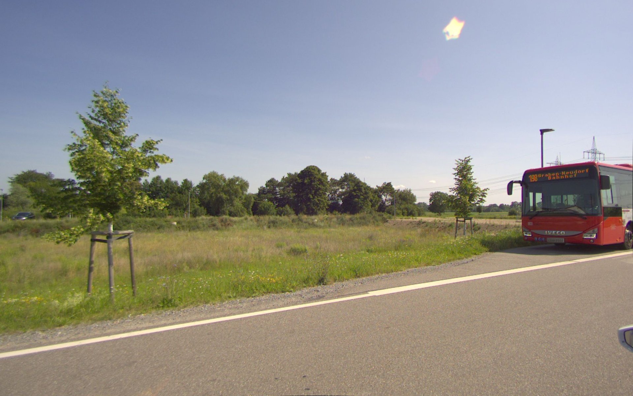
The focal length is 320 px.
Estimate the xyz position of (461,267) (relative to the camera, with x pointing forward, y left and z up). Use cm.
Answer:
(745, -328, -148)

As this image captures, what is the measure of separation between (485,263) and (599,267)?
2.62 m

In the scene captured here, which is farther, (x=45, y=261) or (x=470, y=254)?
(x=45, y=261)

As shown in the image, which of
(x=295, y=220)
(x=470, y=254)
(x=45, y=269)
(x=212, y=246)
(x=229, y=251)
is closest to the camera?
(x=470, y=254)

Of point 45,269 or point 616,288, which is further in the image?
point 45,269

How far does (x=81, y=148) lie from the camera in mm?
5941

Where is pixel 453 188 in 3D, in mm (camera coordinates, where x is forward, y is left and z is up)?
(15992, -6653, 567)

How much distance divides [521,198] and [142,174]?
13157 millimetres

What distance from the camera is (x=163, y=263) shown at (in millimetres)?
19901

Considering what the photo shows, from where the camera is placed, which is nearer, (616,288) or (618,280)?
(616,288)

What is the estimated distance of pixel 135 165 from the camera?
6107 millimetres

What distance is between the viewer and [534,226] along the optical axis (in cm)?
1217

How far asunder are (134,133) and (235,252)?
1657 centimetres

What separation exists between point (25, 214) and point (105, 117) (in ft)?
183

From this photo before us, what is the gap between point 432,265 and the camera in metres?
8.35

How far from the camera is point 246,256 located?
74.6 ft

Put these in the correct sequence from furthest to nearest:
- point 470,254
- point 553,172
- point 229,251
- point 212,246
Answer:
point 212,246 → point 229,251 → point 553,172 → point 470,254

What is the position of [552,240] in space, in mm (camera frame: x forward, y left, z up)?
(13654, -9829, -1611)

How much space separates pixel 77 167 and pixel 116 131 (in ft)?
3.18

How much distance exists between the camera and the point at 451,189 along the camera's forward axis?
15.9 m

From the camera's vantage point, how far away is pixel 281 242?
28783 mm

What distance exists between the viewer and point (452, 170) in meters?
16.0

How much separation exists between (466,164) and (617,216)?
19.1ft
